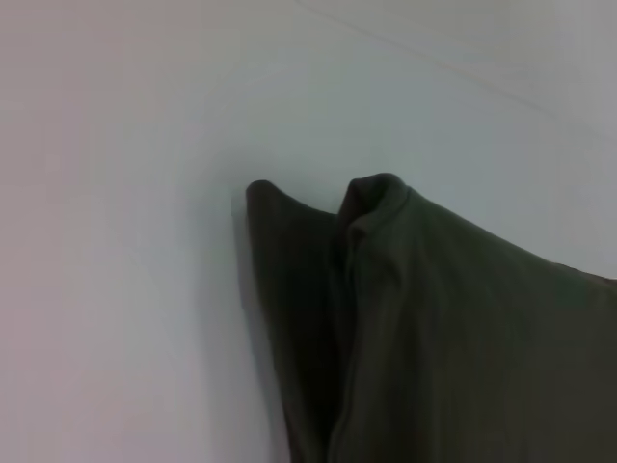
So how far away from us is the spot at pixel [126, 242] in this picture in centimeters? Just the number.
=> 20.9
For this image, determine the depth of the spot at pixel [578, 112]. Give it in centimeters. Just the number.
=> 47.6
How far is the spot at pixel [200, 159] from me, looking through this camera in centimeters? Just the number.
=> 24.6
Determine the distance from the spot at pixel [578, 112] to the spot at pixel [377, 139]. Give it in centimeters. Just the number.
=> 24.6
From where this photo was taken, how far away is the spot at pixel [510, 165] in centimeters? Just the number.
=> 37.6
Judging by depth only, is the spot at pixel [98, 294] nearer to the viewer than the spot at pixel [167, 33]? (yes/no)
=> Yes.
